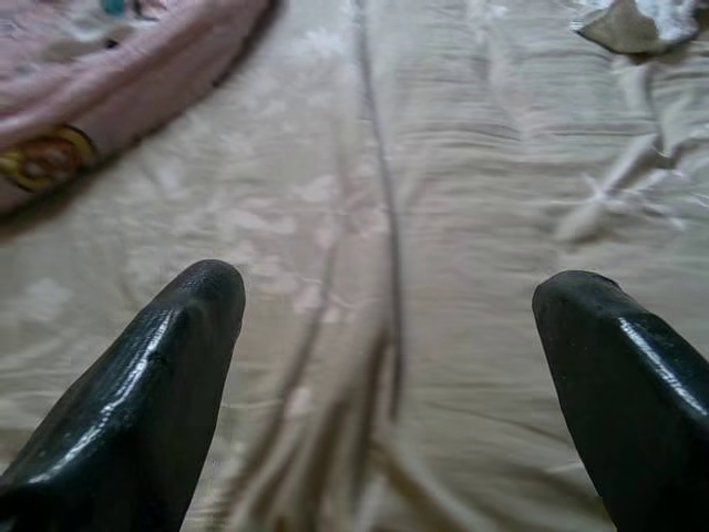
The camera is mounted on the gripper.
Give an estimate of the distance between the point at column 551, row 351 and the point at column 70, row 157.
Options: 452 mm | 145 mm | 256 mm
452 mm
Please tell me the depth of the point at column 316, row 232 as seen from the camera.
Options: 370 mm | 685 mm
370 mm
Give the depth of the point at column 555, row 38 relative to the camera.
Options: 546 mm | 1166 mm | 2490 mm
546 mm
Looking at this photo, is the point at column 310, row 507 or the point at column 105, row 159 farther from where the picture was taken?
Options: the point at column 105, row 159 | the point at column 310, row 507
the point at column 105, row 159
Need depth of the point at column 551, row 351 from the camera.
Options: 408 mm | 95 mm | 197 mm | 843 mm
95 mm
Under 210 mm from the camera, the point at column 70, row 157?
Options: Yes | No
No
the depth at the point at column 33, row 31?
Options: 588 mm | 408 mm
588 mm
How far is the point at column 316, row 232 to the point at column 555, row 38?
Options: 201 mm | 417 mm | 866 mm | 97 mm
417 mm
